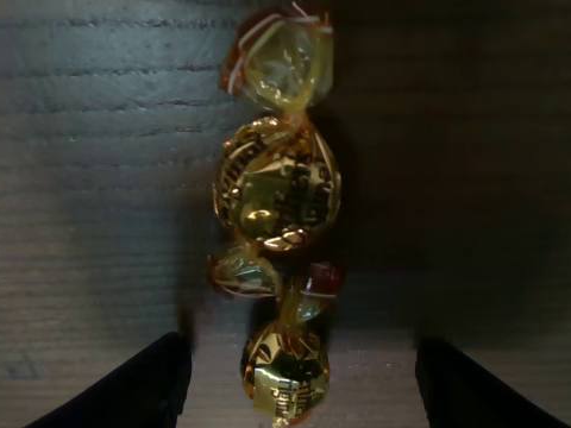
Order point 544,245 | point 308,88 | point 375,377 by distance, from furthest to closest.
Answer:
point 375,377
point 544,245
point 308,88

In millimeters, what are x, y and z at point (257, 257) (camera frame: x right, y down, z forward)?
(-5, 8, 76)

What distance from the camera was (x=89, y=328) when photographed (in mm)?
100

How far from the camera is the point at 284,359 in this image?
0.279 feet

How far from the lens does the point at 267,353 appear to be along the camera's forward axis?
0.09 metres

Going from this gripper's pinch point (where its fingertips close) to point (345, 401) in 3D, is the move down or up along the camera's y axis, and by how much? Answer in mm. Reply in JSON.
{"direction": "down", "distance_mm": 23}

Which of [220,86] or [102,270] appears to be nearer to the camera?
[220,86]

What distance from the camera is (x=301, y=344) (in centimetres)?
8.6

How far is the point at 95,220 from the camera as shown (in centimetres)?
8.5

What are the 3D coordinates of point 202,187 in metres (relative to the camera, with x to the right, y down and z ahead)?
(-0.017, -0.005, 0.080)

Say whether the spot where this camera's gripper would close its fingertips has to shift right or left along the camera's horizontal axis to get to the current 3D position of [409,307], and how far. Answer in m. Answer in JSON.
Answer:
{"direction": "right", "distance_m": 0.024}

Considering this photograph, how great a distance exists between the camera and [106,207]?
83 mm

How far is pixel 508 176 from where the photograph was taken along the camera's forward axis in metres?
0.08

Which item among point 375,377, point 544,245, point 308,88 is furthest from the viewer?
point 375,377

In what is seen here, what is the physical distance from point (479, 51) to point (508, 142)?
0.062ft

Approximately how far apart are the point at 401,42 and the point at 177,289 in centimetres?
7.1

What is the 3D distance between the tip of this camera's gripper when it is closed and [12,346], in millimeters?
77

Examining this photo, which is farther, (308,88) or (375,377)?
(375,377)

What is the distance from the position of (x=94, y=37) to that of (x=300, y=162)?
1.60 inches

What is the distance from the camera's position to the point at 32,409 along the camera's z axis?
4.59 inches

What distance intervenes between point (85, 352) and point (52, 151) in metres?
0.06

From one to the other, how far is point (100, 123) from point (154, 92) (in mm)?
12

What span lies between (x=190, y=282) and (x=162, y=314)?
1.3 cm

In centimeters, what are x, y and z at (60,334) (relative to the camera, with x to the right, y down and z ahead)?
(-5.7, 3.1, 10.1)

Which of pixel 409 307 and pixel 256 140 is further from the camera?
pixel 409 307

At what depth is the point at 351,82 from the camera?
6.9 cm

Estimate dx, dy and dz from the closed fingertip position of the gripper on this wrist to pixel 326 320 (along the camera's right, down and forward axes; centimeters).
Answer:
(0.4, -0.5, -0.2)
